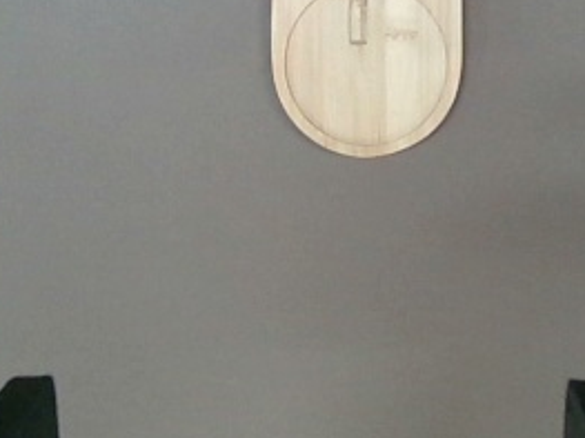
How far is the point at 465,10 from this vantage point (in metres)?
0.605

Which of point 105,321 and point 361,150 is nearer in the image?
point 361,150

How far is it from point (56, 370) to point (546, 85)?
44.0 centimetres

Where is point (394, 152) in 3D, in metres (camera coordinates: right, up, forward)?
(0.076, 0.050, 0.638)

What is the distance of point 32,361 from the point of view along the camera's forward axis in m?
0.718

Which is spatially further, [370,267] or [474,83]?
[370,267]

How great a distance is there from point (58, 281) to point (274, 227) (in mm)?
175

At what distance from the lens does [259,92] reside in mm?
639

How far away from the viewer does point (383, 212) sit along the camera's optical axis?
652 millimetres

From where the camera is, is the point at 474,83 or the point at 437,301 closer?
the point at 474,83

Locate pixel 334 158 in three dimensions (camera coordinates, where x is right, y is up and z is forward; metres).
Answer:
(0.032, 0.046, 0.646)

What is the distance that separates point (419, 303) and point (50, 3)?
357mm

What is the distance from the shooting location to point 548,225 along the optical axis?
639mm

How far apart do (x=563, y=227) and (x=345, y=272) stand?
168 mm

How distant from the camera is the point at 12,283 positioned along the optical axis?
2.305ft

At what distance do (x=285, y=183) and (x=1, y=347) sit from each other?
0.265 m

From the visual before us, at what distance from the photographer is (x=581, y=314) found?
25.76 inches

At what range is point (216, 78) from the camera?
2.101 feet

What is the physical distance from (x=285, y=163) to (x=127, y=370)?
210 millimetres

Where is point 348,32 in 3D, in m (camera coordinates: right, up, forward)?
(0.040, 0.133, 0.603)

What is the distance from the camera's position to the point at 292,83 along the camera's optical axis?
0.622 metres
